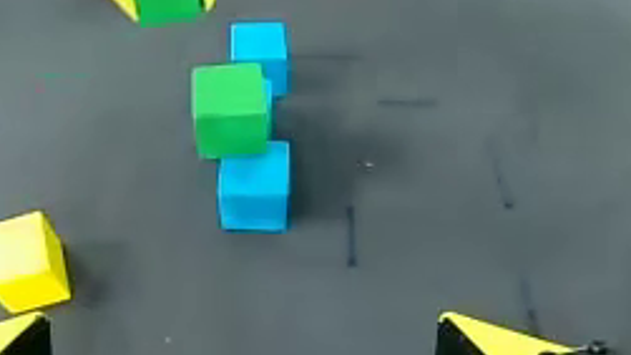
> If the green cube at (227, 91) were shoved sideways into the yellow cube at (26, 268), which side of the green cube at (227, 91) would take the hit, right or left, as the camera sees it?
left
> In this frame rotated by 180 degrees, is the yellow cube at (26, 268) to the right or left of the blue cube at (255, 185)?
right
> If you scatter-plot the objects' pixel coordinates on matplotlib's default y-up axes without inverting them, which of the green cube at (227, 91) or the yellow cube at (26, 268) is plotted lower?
the green cube
